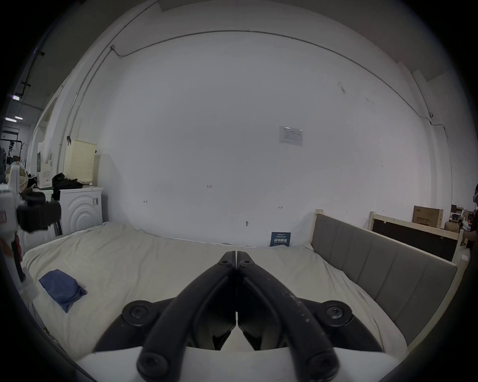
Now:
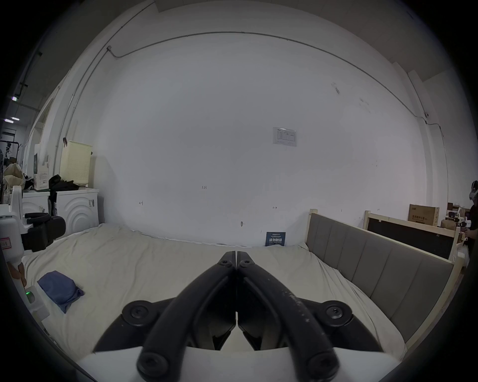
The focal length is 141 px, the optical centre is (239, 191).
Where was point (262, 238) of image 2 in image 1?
[267, 238]
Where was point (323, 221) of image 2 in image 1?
[328, 222]
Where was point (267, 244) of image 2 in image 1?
[271, 244]
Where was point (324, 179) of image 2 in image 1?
[329, 180]
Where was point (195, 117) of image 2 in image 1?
[200, 116]
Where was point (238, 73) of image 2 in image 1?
[243, 72]
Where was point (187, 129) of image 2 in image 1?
[192, 128]
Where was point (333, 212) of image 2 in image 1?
[338, 212]
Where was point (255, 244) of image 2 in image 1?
[260, 244]
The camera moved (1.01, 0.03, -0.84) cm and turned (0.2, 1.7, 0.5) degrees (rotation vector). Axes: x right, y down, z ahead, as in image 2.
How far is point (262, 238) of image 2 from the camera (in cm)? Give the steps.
Match in image 1: (267, 238)
Lens distortion: small
Without the rotation = (267, 238) rotated by (-0.2, -1.7, -0.5) degrees = (263, 238)
Shift in x = 263 − 262 = 1 px, too small to triangulate
Depth ≈ 118.3 cm
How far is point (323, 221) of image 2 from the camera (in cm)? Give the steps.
Match in image 1: (328, 222)
Lens distortion: too large to triangulate
Depth ≈ 89.4 cm
